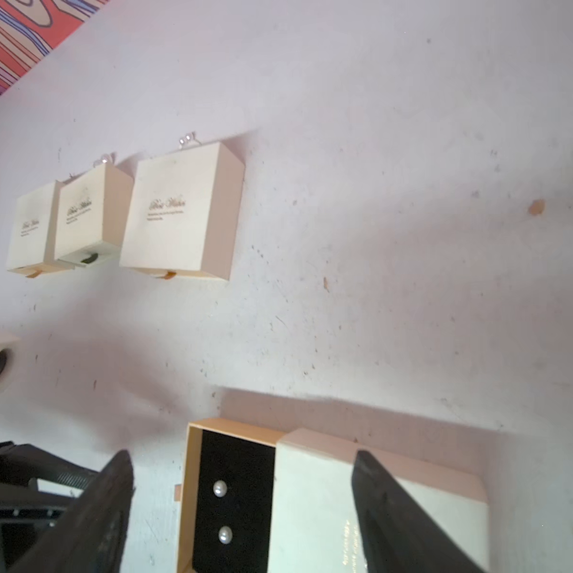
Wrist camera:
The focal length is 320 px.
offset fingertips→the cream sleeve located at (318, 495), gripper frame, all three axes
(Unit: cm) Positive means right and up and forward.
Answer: 3.7, -7.0, 3.6
